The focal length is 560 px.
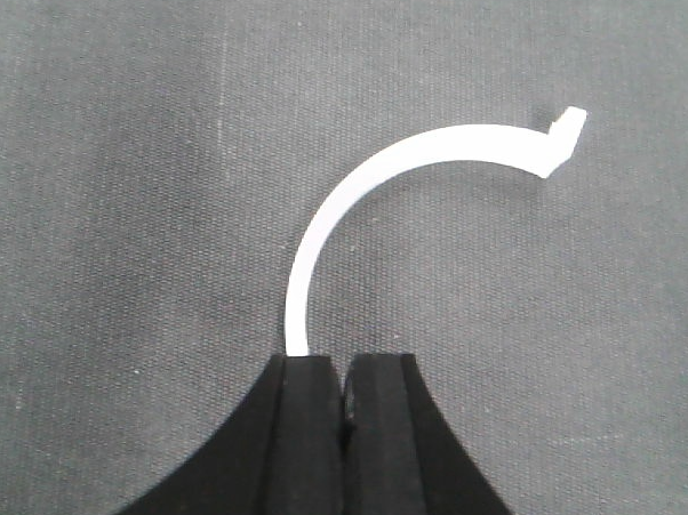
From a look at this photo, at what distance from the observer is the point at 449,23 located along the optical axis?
26.5 centimetres

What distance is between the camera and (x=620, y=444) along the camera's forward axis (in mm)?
247

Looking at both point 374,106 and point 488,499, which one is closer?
point 488,499

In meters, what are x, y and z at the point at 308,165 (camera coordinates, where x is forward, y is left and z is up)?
(0.249, 0.016, 0.041)

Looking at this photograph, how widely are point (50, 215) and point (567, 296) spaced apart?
0.224 m

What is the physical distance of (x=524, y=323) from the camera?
0.818ft

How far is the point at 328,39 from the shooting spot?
259 mm

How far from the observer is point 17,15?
9.81 inches

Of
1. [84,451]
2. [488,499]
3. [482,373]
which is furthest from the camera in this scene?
[482,373]

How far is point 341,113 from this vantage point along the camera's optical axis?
0.832ft

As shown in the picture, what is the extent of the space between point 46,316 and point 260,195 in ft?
0.327

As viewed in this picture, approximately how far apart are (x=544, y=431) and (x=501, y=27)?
183 millimetres

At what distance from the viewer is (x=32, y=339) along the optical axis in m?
0.230

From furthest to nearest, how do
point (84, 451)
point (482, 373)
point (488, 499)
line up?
1. point (482, 373)
2. point (84, 451)
3. point (488, 499)

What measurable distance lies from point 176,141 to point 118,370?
98mm

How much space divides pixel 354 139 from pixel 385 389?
175mm

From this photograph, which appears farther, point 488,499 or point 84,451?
point 84,451

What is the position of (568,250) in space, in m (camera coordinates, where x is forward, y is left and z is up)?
(0.256, -0.100, 0.003)

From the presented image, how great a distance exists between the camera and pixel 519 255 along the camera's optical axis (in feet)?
0.830

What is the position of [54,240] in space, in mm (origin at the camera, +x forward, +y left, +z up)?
(236, 121, 7)

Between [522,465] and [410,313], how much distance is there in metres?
0.076

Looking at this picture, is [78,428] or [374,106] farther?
[374,106]

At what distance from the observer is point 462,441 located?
241 millimetres
